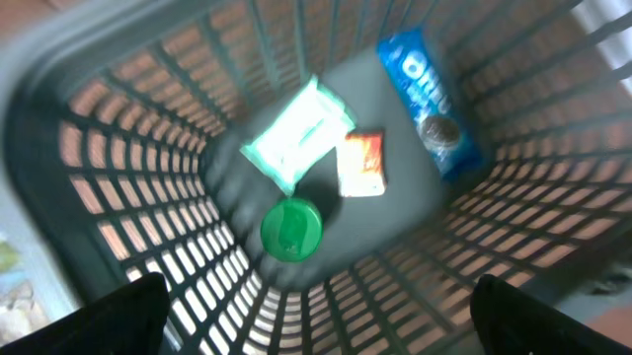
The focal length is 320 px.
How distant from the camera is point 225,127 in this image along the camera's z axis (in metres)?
0.40

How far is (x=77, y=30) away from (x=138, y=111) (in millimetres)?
93

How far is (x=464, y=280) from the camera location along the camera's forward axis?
255 millimetres

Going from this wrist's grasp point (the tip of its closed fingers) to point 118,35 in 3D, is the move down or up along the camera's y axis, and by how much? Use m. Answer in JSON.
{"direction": "up", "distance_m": 0.113}

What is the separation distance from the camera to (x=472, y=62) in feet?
1.27

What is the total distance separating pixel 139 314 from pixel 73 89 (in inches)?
6.66

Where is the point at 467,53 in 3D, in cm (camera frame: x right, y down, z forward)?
(18.1, -15.1, 38.6)

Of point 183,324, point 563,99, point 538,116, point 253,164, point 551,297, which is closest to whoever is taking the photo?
point 551,297

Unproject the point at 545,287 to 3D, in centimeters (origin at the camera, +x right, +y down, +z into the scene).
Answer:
(14.7, 7.1, 20.6)

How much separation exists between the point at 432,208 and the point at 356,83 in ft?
0.63

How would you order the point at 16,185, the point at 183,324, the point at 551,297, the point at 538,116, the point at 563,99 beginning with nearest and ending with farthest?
1. the point at 16,185
2. the point at 551,297
3. the point at 183,324
4. the point at 563,99
5. the point at 538,116

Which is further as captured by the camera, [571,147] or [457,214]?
[457,214]

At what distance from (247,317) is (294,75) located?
0.26m

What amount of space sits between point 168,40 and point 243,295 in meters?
0.25

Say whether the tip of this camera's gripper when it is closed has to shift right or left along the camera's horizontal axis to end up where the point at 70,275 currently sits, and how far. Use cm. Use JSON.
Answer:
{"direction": "left", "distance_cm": 12.9}

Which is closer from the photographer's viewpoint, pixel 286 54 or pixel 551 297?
pixel 551 297

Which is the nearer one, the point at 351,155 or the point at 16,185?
the point at 16,185

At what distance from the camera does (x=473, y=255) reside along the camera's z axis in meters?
0.28

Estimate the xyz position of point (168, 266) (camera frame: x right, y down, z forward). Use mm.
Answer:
(-115, 68, 245)

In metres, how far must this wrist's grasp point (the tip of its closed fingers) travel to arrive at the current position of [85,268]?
0.15

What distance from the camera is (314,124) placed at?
1.310 feet

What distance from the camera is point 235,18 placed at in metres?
0.22

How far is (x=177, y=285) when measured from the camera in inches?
9.51

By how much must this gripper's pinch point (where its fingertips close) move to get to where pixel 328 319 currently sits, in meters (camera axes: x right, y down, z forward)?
(0.011, 0.104, 0.217)

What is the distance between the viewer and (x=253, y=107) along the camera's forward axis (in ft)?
1.26

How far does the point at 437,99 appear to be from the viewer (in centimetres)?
41.1
